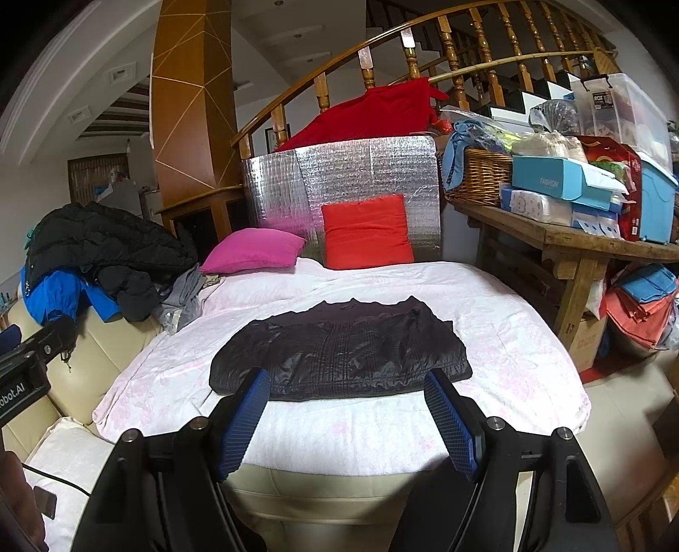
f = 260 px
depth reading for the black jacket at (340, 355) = 0.472 meters
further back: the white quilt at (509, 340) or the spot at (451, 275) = The spot at (451, 275)
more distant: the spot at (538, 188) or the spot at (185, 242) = The spot at (185, 242)
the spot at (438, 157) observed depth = 1.028 meters
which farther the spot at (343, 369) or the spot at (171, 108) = The spot at (171, 108)
